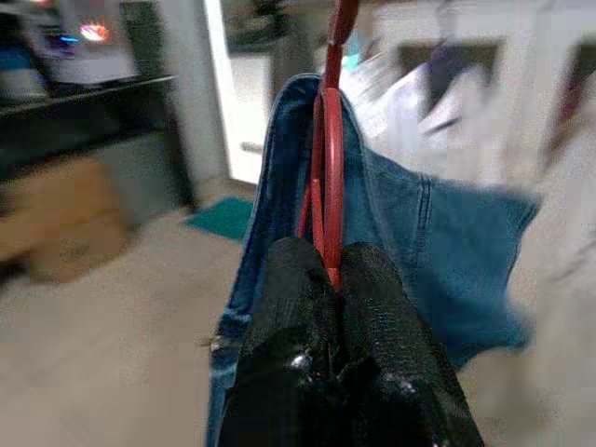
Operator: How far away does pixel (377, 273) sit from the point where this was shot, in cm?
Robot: 7.8 cm
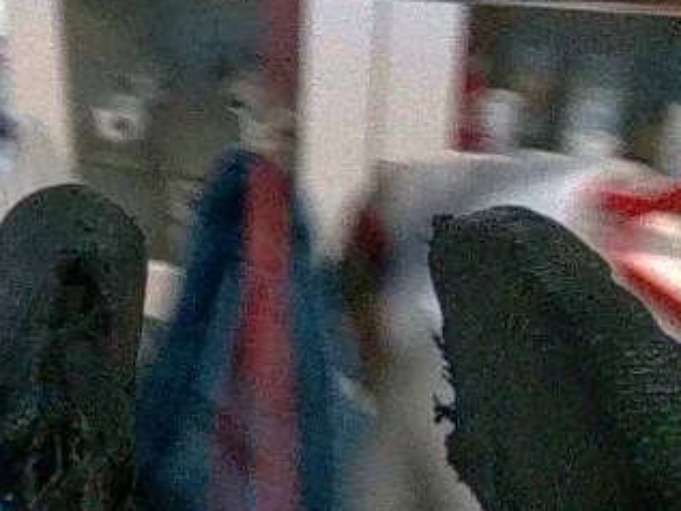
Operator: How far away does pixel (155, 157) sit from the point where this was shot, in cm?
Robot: 91.0 cm
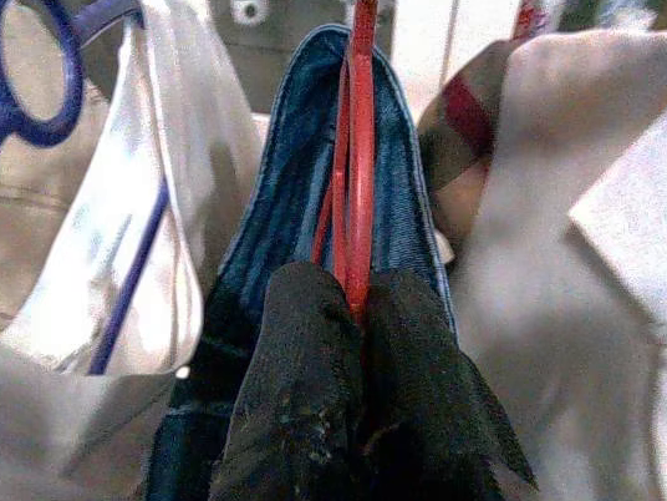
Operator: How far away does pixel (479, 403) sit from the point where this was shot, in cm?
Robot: 6.6 cm
